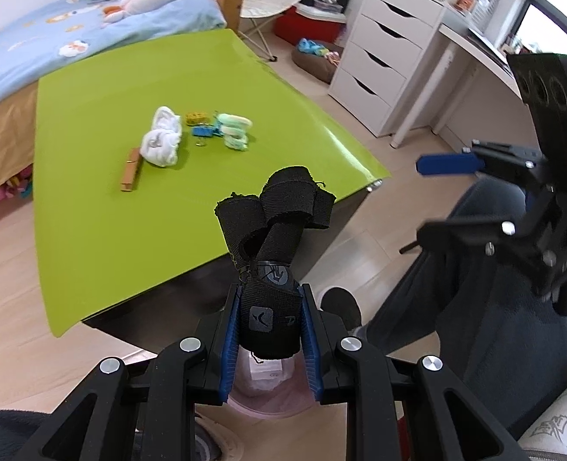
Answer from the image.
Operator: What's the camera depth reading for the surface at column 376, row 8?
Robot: 74.4 cm
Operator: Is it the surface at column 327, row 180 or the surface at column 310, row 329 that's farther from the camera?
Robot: the surface at column 327, row 180
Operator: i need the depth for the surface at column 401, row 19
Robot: 70.4 cm
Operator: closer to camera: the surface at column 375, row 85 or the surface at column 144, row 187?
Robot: the surface at column 144, row 187
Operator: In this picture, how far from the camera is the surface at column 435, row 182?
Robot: 106.5 cm
